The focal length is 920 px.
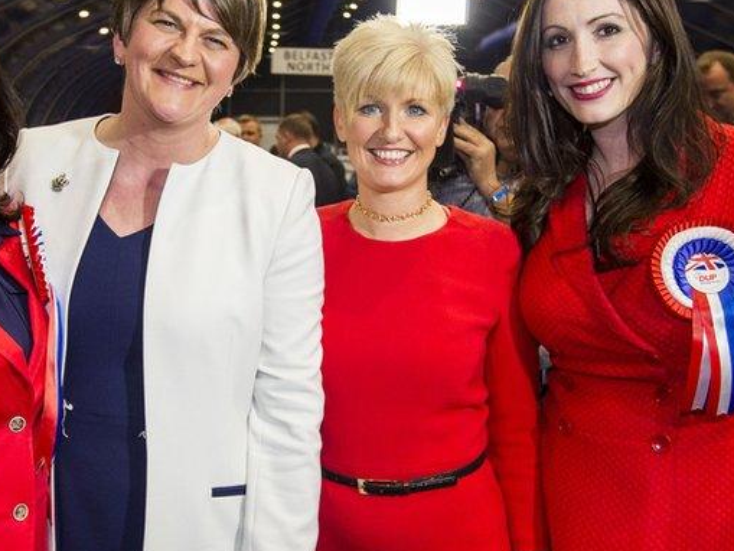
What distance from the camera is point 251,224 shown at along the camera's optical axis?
1478 mm

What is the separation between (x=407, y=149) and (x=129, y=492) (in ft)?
2.65

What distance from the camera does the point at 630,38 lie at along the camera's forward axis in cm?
153

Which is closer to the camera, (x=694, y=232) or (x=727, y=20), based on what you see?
(x=694, y=232)

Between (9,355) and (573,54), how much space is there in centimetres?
99

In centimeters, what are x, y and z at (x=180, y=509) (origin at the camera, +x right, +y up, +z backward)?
(-29, -37, -141)

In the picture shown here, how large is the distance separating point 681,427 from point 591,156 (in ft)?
1.66

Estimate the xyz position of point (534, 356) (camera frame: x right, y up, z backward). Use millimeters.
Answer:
(301, -149, -1701)

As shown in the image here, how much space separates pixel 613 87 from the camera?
1525mm

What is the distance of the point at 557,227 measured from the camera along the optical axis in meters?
1.62

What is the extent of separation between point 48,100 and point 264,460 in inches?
1027

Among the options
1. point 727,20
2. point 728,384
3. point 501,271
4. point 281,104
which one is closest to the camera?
point 728,384

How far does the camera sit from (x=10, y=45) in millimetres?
18327

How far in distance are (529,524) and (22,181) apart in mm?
1072

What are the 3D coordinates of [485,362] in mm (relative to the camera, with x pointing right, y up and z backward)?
(212, -159, -1691)

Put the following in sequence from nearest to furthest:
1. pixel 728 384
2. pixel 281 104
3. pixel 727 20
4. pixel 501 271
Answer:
1. pixel 728 384
2. pixel 501 271
3. pixel 727 20
4. pixel 281 104

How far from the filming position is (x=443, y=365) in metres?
1.62

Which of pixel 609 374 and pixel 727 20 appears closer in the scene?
pixel 609 374

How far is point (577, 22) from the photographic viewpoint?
153 cm

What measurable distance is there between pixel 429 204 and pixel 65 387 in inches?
30.1

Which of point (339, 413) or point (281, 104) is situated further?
point (281, 104)

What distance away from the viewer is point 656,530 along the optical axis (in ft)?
4.78

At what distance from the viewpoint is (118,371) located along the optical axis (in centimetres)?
143
